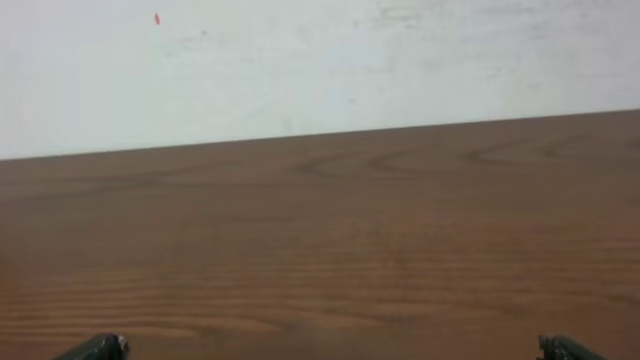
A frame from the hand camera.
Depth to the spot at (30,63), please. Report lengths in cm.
Somewhere near 57.2 cm.

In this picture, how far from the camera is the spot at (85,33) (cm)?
Roughly 55.5 cm.

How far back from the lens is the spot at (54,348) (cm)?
Maybe 32.0 cm.

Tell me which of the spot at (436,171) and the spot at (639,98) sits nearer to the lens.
It's the spot at (436,171).

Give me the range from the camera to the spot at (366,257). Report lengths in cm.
It's 38.0 cm away.

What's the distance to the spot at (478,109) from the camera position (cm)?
60.4 cm, roughly.

